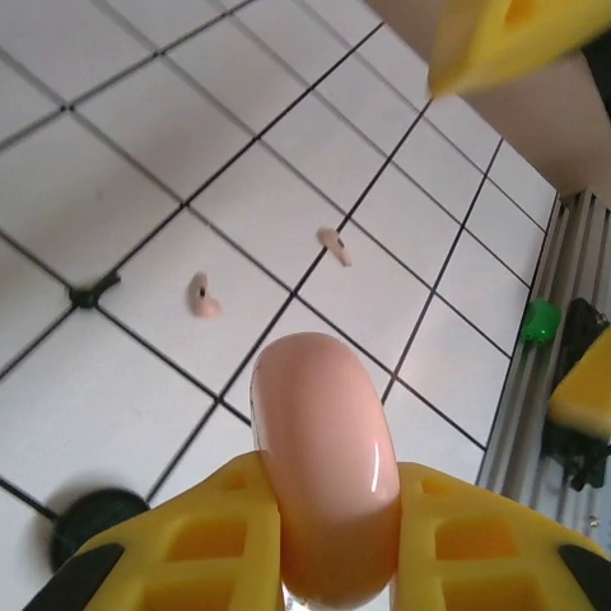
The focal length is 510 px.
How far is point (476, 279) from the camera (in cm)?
48.5
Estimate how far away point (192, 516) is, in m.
0.070
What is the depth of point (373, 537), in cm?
7.1
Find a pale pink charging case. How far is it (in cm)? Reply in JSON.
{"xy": [325, 439], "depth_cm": 7.4}
